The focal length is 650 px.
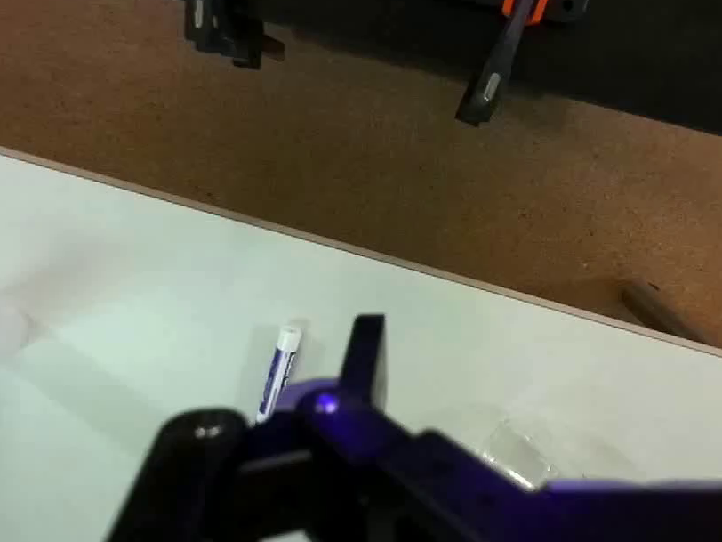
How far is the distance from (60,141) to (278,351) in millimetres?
1079

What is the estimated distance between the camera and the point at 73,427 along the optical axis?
64.4 cm

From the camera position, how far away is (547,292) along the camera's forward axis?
1408 mm

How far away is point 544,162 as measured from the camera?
1353 millimetres

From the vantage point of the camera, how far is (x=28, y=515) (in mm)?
667

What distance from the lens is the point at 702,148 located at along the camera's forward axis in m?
1.296

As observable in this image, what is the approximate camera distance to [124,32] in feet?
4.597

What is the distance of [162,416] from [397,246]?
0.858 m

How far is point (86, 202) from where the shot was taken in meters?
0.599

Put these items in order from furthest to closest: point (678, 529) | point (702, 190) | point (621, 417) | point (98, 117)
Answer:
point (98, 117)
point (702, 190)
point (621, 417)
point (678, 529)

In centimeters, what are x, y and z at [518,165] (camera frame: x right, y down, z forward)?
(33.7, -22.4, 136.2)

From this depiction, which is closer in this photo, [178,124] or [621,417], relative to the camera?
[621,417]

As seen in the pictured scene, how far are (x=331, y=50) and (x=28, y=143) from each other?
67.0cm

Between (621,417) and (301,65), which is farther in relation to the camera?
(301,65)

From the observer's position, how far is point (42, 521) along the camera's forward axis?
0.667 metres

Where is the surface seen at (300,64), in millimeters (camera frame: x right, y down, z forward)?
(-123, -427, 1373)

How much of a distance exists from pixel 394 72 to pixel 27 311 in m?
0.931

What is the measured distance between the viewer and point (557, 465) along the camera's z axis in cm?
60.7

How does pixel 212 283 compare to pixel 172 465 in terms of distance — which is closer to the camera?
pixel 172 465

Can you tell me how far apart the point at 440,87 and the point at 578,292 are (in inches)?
21.05

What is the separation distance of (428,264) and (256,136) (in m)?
0.455

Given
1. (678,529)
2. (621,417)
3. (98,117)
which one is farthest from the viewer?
(98,117)

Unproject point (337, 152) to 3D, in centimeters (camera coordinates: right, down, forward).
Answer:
(-4.7, -25.2, 140.2)
